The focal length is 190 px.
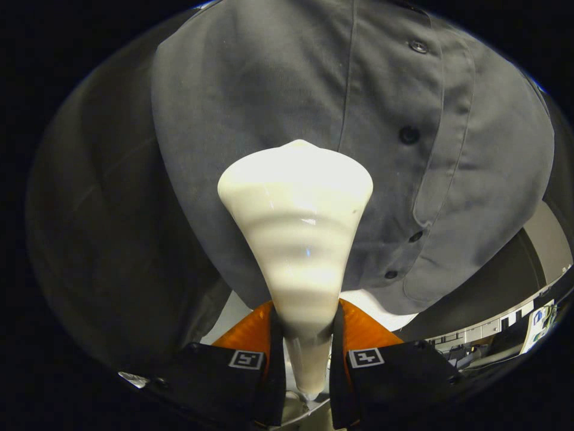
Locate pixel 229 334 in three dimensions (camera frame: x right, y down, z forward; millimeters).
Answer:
(-37, 79, 88)

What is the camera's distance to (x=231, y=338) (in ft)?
0.276

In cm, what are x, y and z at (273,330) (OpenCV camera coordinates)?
(-1.0, 7.9, 9.6)

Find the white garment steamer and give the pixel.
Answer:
(296, 227)

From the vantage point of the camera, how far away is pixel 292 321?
10.7 cm

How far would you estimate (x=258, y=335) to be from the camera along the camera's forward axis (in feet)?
0.294

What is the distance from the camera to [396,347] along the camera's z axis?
57 millimetres

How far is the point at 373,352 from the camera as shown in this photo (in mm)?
58

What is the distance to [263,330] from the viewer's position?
9.5 centimetres

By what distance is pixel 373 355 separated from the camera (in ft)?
0.182

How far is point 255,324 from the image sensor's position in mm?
103

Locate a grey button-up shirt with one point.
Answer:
(278,90)
